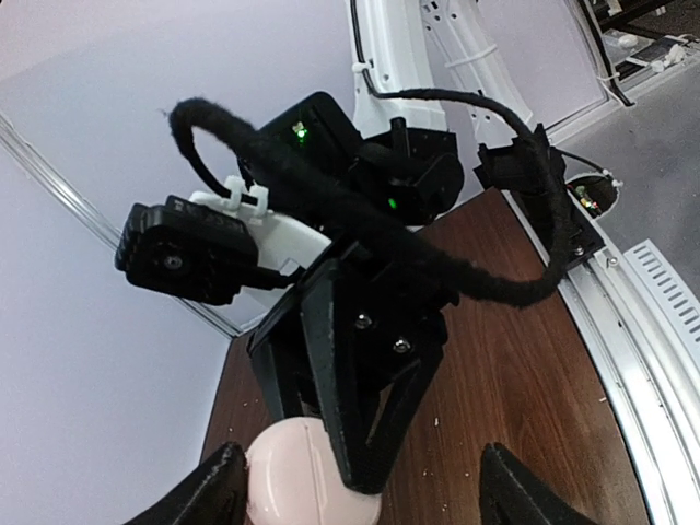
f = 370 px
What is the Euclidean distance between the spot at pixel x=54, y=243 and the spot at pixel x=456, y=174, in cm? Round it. 80 cm
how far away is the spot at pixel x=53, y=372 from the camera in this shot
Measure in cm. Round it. 49 cm
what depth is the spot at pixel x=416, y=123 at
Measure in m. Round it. 0.25 m
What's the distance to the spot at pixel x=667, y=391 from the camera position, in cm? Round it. 24 cm
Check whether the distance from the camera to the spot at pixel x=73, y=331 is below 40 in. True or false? true
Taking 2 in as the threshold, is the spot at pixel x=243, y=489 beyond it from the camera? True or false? true
